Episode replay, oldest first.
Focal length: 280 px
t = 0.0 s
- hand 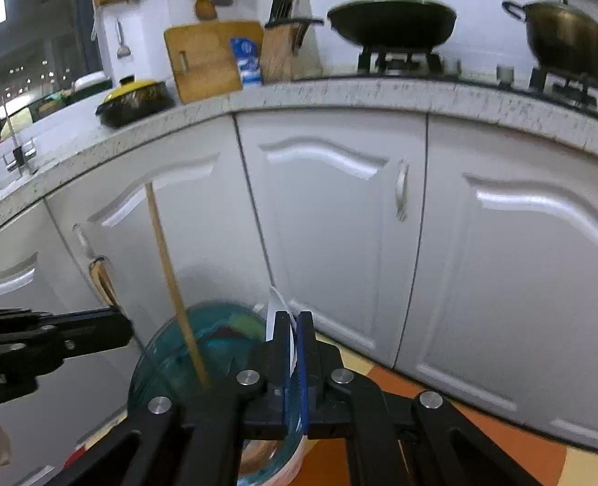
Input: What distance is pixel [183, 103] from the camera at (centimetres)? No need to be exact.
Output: That's 75 cm.
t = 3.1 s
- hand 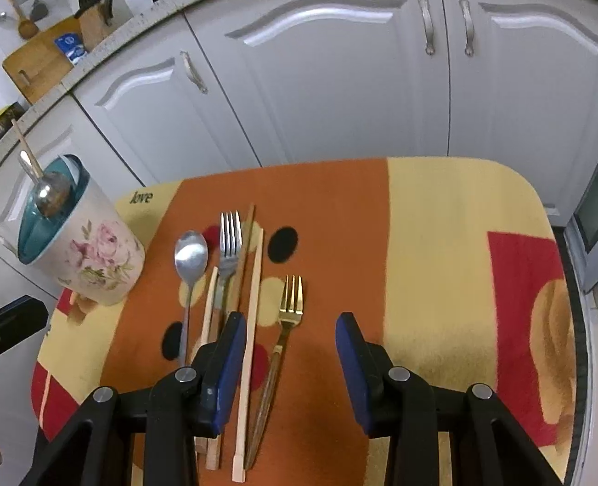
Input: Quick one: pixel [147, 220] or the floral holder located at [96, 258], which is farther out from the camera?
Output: Pixel [147, 220], by depth.
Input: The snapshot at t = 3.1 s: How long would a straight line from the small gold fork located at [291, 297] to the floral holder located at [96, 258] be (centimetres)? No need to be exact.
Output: About 19 cm apart.
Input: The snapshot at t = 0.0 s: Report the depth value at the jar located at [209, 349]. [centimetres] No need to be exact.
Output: About 17 cm from the camera.
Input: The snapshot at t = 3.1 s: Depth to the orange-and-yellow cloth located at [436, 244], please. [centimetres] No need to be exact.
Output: Roughly 20 cm.
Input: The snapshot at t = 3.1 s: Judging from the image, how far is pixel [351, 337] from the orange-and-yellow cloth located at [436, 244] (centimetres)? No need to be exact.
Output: I get 14 cm.
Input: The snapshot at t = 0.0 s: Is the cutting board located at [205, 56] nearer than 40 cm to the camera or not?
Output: no
